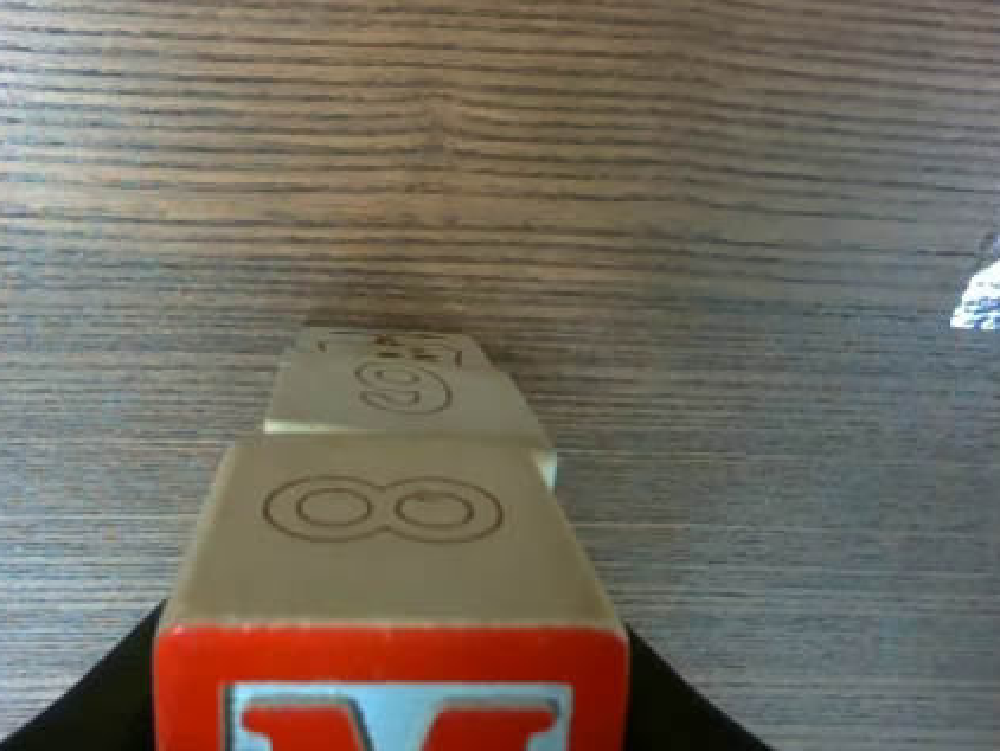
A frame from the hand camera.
| the narrow pale wooden-cube tower at (389, 621) from gripper fingertips | 4 cm |
